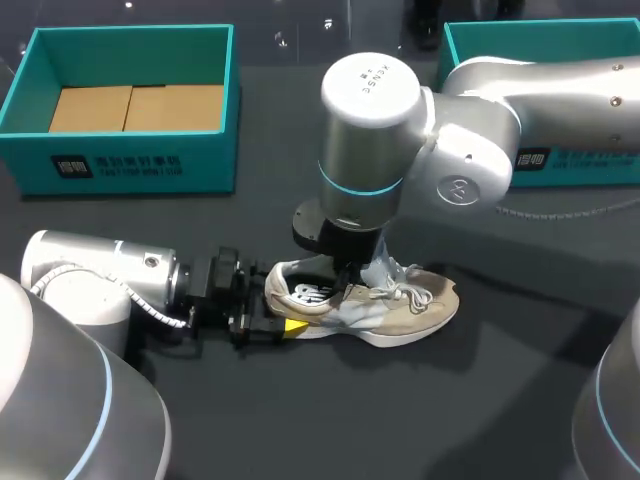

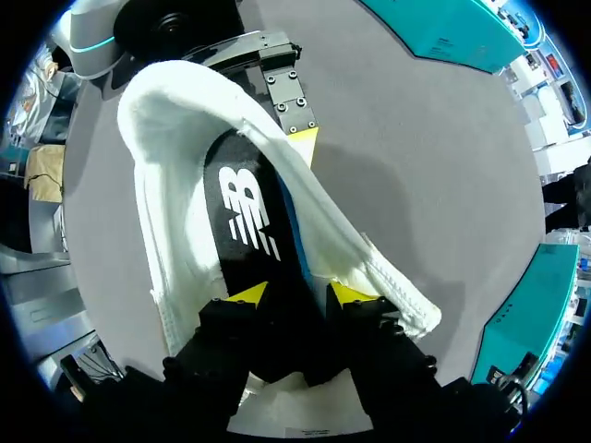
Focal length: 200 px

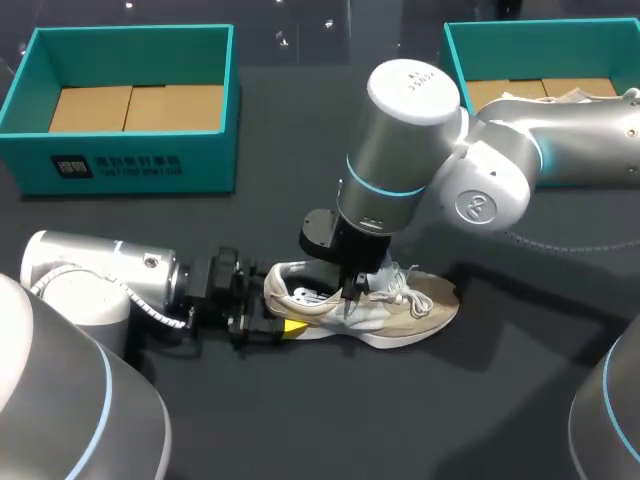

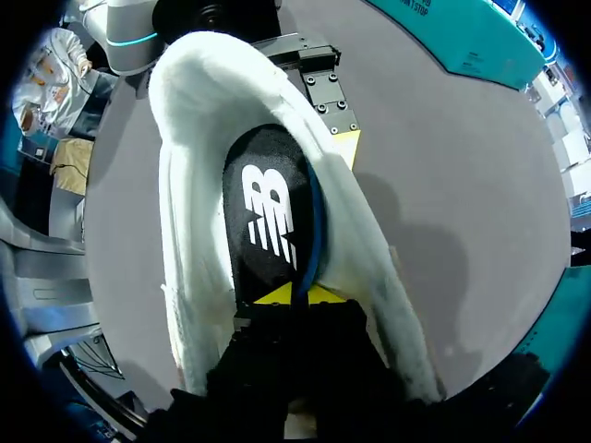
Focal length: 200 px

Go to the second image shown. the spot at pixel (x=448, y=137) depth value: 16cm
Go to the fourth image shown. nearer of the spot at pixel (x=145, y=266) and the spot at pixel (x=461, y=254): the spot at pixel (x=461, y=254)
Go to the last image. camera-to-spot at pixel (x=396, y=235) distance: 14cm
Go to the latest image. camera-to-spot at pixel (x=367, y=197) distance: 14cm
